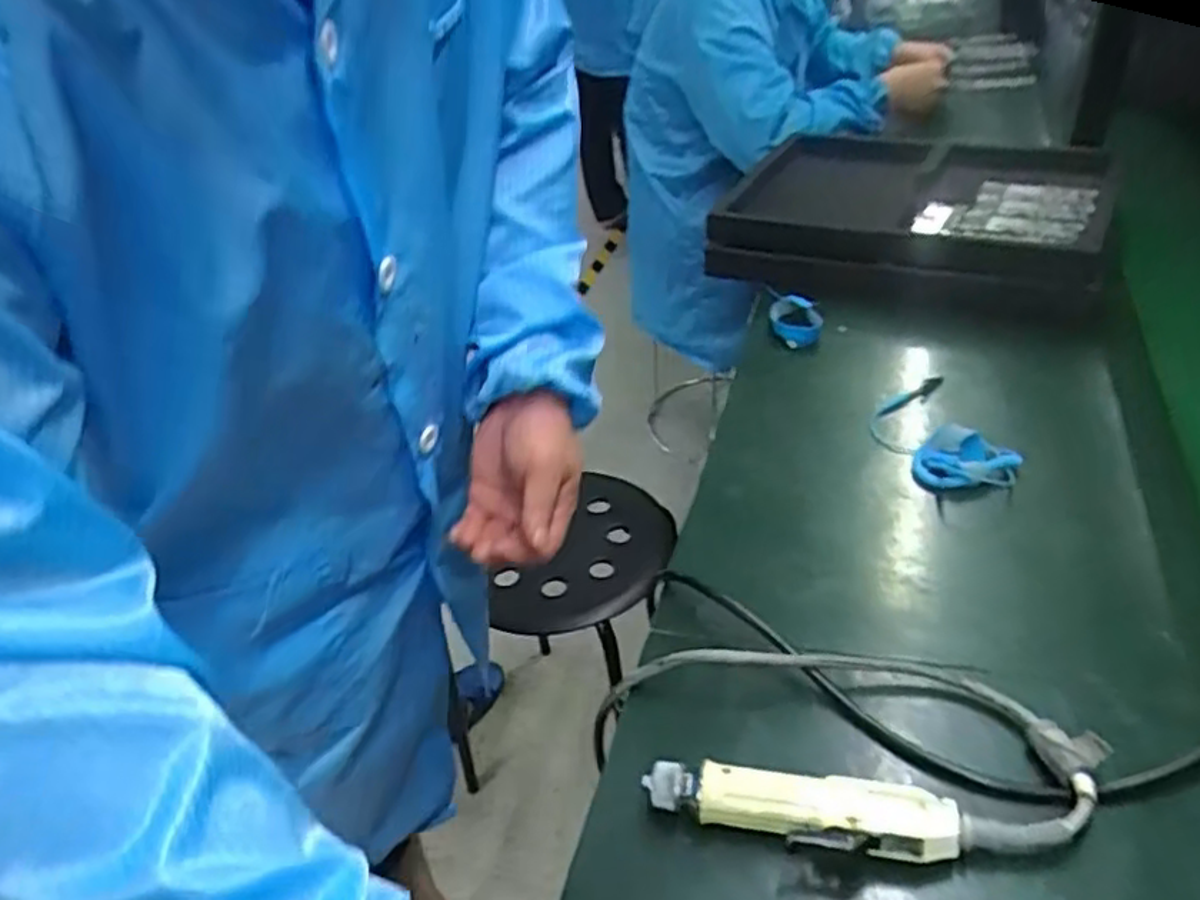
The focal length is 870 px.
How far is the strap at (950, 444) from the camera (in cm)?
76.2
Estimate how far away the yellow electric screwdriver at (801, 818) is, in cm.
49.7
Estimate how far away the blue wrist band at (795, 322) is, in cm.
92.7
